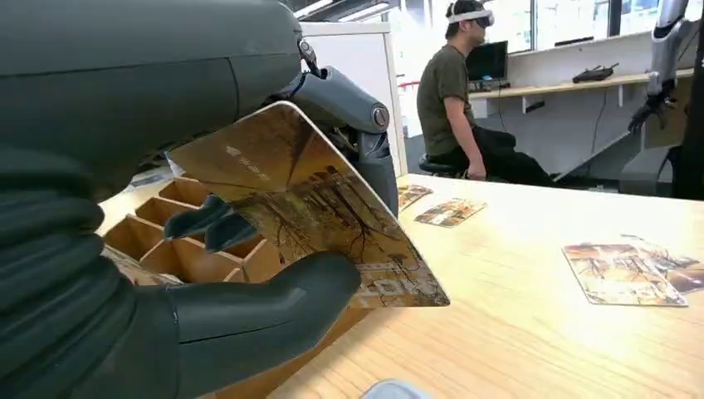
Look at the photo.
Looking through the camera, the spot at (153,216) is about 319 millimetres away.
